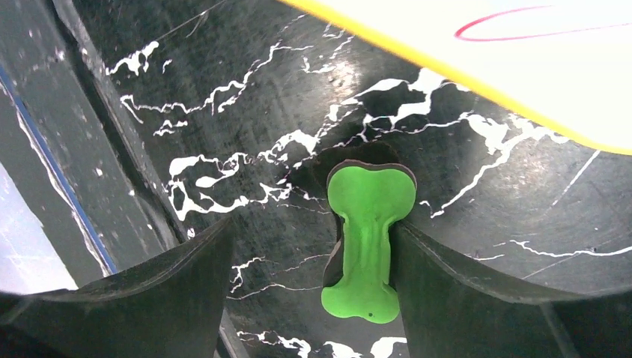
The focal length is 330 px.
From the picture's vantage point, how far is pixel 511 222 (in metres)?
0.148

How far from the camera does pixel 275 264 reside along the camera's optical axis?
0.666 feet

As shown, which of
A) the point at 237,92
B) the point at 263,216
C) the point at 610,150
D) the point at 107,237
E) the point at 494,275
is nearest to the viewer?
the point at 494,275

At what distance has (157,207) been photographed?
0.736ft

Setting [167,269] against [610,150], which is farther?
[610,150]

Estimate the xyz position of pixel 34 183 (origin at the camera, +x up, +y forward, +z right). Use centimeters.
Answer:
(-0.4, 25.6, -22.4)

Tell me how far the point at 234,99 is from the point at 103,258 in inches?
7.44

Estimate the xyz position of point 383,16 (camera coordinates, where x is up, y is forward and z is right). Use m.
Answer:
(0.068, 0.136, 0.028)

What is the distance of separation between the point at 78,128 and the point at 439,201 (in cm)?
23.7

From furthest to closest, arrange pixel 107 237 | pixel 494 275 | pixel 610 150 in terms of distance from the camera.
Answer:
pixel 107 237, pixel 610 150, pixel 494 275

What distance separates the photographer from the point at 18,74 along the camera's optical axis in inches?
8.71

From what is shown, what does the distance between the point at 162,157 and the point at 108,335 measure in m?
0.164

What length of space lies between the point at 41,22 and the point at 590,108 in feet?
0.967

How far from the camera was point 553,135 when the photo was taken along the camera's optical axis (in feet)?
0.429

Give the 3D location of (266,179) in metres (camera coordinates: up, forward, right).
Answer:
(0.000, 0.183, -0.028)

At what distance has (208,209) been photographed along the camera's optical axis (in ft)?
0.674

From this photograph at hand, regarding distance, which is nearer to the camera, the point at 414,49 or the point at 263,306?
the point at 414,49

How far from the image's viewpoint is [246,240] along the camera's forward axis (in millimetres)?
204

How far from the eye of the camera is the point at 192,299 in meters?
0.094

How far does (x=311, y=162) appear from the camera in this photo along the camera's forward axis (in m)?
0.171

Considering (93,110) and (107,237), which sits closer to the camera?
(93,110)

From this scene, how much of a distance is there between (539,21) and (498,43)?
1.5 centimetres

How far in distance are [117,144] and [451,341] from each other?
8.82 inches
